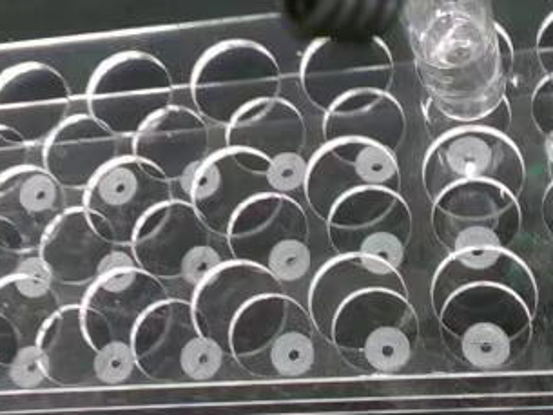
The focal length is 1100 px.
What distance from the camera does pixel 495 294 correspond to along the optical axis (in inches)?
10.96

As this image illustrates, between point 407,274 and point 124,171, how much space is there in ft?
0.270

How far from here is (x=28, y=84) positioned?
0.931 feet

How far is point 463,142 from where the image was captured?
0.940ft

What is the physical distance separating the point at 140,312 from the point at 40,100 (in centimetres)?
6.3

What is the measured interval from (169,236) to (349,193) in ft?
0.163

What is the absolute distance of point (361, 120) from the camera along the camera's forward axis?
0.292 m

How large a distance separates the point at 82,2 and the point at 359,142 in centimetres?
9.9

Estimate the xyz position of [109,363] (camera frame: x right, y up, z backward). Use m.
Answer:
(-0.044, -0.042, -0.293)

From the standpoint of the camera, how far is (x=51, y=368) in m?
0.297

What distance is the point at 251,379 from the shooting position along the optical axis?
28.5cm

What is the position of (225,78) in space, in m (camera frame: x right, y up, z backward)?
(-0.013, 0.034, -0.293)

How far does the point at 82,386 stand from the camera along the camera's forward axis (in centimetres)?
29.4

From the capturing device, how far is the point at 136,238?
300 millimetres

